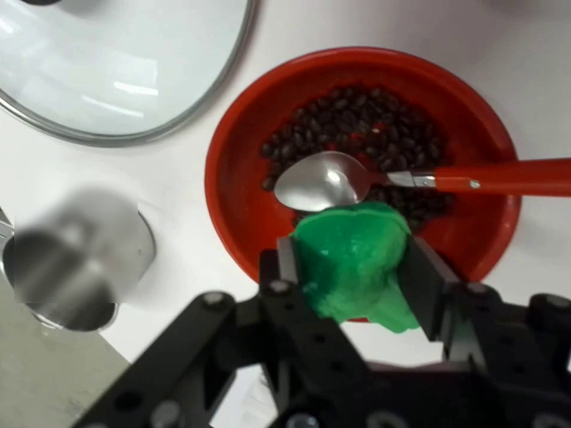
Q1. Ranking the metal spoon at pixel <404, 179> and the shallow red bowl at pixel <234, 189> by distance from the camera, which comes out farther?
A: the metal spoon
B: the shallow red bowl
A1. B: the shallow red bowl

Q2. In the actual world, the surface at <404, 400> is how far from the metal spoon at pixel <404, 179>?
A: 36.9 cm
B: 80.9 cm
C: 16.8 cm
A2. C: 16.8 cm

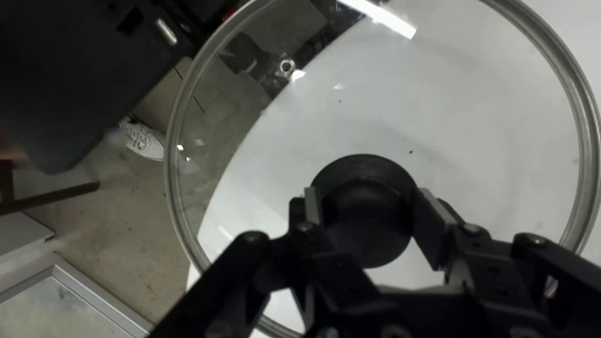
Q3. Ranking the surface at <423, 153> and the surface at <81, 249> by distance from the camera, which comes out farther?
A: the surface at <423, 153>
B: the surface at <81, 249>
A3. B: the surface at <81, 249>

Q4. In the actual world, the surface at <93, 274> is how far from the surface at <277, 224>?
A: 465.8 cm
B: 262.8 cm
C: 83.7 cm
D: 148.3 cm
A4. D: 148.3 cm

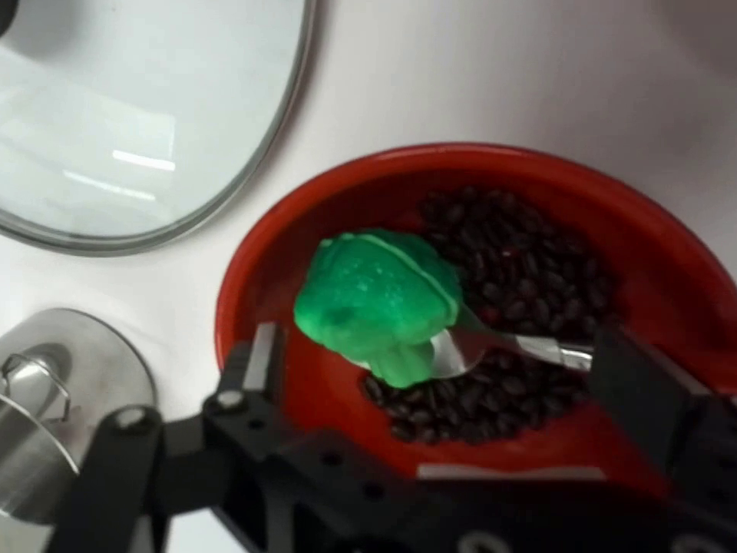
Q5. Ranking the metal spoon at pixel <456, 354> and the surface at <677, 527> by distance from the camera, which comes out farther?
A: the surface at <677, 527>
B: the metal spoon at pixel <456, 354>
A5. B: the metal spoon at pixel <456, 354>

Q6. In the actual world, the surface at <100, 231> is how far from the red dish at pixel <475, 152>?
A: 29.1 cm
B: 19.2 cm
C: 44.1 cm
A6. B: 19.2 cm

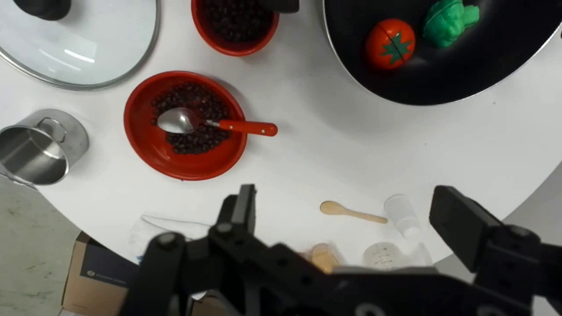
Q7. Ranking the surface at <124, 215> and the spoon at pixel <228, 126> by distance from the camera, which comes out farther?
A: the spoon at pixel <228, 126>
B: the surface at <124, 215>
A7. B: the surface at <124, 215>

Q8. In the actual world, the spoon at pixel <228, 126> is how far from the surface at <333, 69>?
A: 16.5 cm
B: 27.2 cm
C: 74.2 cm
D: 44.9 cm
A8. A: 16.5 cm

